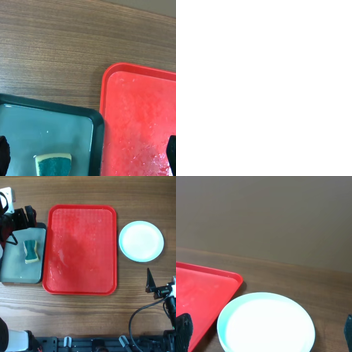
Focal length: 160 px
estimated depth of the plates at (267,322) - 0.332 m.
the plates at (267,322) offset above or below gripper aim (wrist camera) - 0.179 m down.
